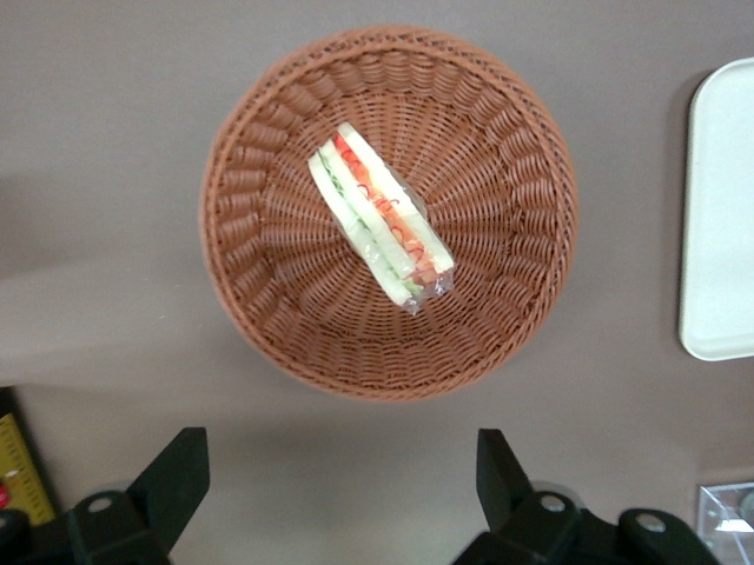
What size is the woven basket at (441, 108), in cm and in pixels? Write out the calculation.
True span ~ 28.8 cm
Edges: (361, 396), (416, 29)
Span in pixels = sqrt((416 - 361)**2 + (396 - 29)**2) = 371 px
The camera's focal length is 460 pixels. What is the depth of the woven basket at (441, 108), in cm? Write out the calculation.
Distance from the camera = focal length * true span / span in pixels = 460 * 28.8 / 371 = 35.7 cm
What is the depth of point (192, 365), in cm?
44.9
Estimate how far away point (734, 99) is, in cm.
37.7
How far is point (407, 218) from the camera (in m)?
0.303
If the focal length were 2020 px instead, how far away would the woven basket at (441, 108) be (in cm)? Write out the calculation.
Distance from the camera = focal length * true span / span in pixels = 2020 * 28.8 / 371 = 156.8 cm
